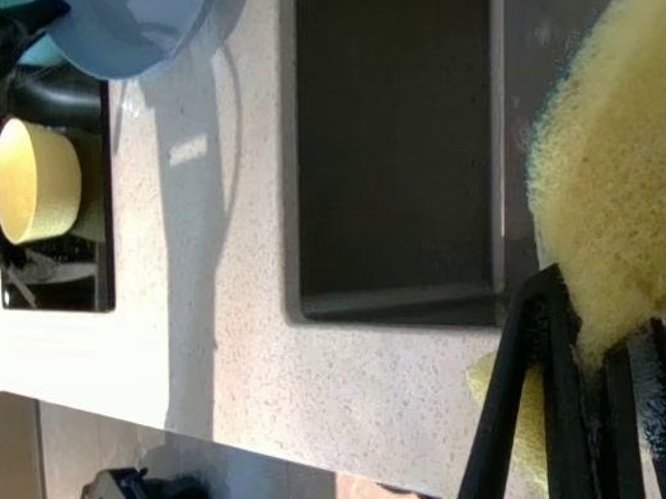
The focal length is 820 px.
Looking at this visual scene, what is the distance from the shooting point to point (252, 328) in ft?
2.183

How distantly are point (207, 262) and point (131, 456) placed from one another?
8.469 feet

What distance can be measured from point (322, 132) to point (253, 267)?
4.78 inches

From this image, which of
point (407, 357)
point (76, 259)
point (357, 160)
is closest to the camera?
point (407, 357)

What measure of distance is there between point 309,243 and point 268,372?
10.8cm

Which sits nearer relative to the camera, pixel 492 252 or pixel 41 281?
pixel 492 252

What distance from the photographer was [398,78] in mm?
659

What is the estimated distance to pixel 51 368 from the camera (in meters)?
1.007

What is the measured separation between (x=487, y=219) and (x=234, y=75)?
0.236 meters

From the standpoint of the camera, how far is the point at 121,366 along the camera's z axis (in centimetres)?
85.6

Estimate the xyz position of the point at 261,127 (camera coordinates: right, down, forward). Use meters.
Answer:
(-0.052, -0.092, 0.665)

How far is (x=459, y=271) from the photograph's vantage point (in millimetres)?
693

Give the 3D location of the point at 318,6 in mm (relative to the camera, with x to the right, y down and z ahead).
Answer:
(-7, -173, 622)

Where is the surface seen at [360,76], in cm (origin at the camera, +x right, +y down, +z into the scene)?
(2.3, -12.9, 64.0)

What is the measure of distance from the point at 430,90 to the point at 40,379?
0.620 meters

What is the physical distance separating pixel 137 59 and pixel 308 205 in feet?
0.817

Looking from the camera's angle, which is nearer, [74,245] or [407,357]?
[407,357]

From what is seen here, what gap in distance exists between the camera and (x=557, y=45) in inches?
28.15

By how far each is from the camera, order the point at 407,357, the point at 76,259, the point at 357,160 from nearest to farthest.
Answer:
the point at 407,357 < the point at 357,160 < the point at 76,259

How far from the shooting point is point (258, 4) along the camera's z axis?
0.668 meters

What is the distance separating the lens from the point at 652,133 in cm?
10.6

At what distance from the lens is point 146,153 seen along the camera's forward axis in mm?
808

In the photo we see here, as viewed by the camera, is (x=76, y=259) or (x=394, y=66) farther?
(x=76, y=259)
